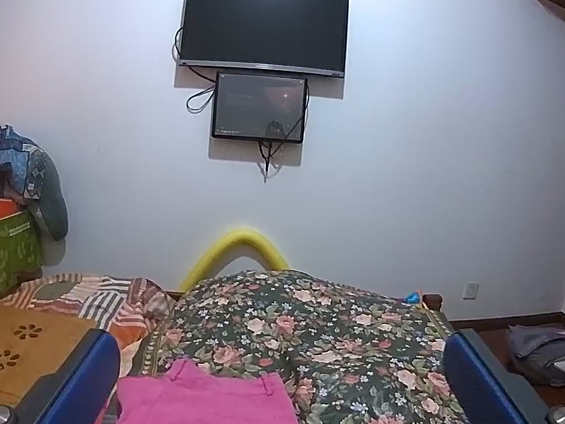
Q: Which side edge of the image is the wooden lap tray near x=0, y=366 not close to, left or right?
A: right
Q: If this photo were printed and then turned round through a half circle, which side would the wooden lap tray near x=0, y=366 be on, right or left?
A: right
